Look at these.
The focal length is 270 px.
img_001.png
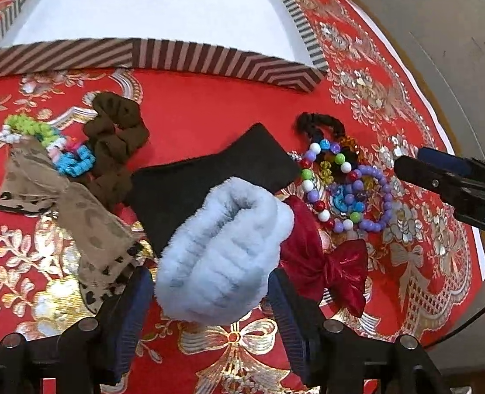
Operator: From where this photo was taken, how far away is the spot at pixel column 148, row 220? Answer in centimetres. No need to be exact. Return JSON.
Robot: {"estimate_cm": 15}
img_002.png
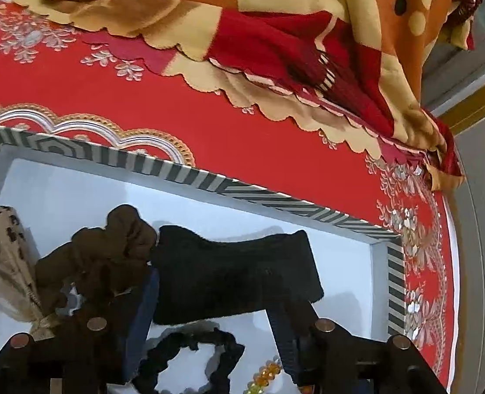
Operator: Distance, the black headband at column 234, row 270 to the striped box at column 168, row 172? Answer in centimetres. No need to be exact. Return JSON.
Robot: {"estimate_cm": 7}
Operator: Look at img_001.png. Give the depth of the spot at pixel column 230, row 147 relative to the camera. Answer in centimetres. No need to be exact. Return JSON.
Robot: {"estimate_cm": 17}
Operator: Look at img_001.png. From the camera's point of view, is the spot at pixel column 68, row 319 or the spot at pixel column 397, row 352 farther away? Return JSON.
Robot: {"estimate": "spot at pixel column 68, row 319"}
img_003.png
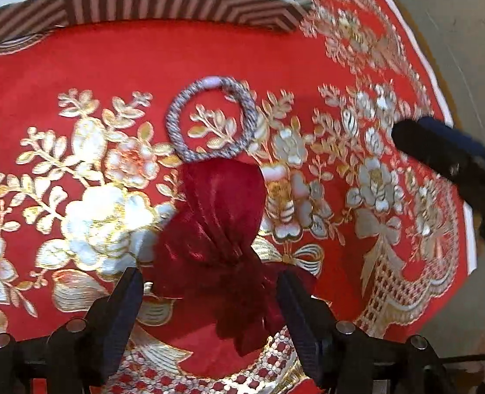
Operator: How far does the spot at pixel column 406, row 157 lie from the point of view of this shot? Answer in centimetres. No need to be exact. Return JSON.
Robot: {"estimate_cm": 24}
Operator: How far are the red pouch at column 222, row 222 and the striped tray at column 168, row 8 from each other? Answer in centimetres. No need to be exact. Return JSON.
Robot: {"estimate_cm": 15}
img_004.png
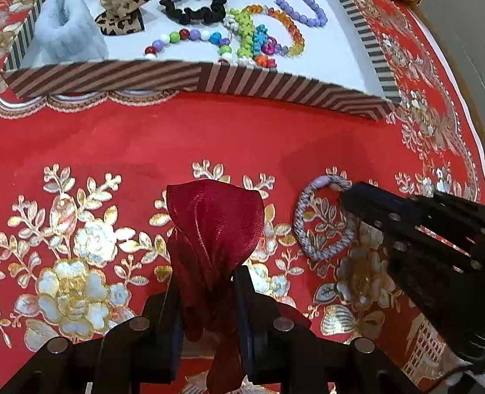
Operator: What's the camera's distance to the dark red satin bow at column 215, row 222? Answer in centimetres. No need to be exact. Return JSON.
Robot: {"estimate_cm": 11}
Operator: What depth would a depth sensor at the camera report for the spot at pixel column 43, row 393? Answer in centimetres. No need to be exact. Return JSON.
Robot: {"estimate_cm": 4}
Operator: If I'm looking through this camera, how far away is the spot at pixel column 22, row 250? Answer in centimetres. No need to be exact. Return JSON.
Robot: {"estimate_cm": 13}
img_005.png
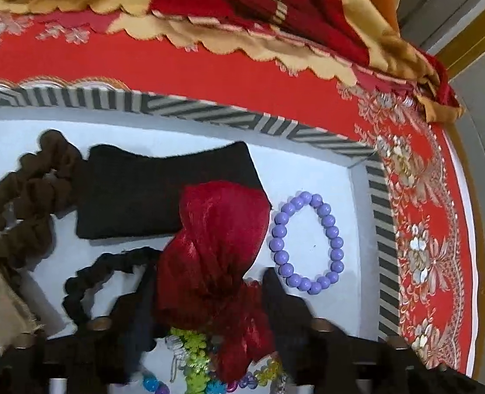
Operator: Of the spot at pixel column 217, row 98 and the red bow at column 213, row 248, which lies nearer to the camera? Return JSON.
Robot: {"estimate": "red bow at column 213, row 248"}
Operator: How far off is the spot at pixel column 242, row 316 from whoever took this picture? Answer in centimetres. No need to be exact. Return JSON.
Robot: {"estimate_cm": 13}
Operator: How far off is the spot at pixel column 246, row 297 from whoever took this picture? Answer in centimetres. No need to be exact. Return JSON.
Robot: {"estimate_cm": 14}
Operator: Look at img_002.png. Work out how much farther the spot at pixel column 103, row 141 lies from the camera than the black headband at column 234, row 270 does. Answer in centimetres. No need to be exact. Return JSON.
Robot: {"estimate_cm": 2}
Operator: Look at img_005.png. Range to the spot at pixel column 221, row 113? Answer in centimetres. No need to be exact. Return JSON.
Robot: {"estimate_cm": 16}
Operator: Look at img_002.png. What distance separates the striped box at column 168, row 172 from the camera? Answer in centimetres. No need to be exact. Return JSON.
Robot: {"estimate_cm": 15}
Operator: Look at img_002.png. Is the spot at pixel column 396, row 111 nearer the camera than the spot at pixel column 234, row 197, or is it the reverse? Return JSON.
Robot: {"estimate": "spot at pixel column 234, row 197"}
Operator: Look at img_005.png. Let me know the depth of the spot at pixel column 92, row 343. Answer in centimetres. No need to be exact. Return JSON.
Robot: {"estimate_cm": 6}
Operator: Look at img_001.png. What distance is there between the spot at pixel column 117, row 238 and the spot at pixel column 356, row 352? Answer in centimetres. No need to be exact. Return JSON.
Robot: {"estimate_cm": 11}
